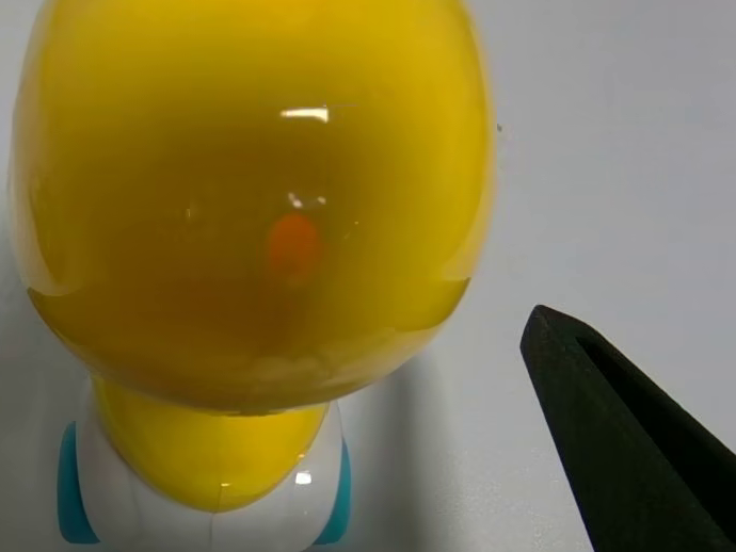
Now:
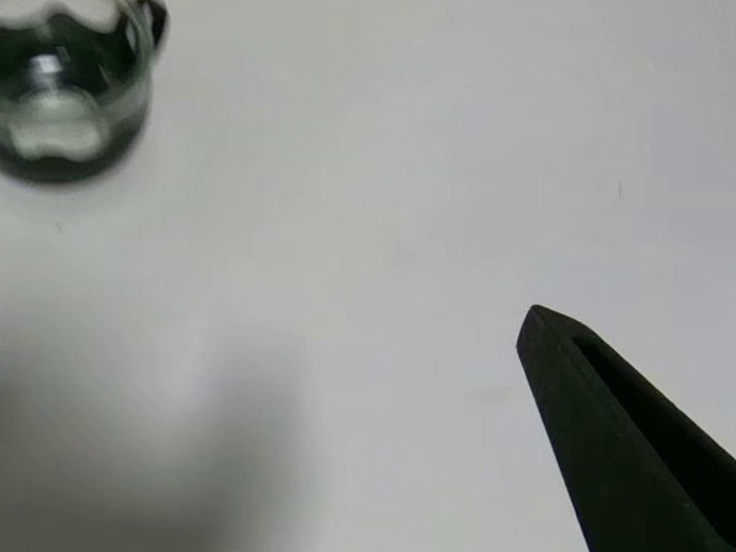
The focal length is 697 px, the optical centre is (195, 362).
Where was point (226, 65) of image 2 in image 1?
out of view
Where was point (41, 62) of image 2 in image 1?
out of view
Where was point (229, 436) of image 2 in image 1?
out of view
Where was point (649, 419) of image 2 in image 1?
on the gripper
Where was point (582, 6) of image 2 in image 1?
out of view
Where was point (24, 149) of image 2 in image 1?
out of view
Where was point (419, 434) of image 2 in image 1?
out of view
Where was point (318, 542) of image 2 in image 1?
out of view
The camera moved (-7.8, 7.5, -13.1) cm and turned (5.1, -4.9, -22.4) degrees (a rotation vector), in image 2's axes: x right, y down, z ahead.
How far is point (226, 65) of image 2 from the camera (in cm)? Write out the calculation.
Match in image 1: out of view, so can't triangulate
Depth ≈ 31.9 cm
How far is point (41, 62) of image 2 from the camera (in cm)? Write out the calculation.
Match in image 1: out of view, so can't triangulate
Depth ≈ 27.5 cm
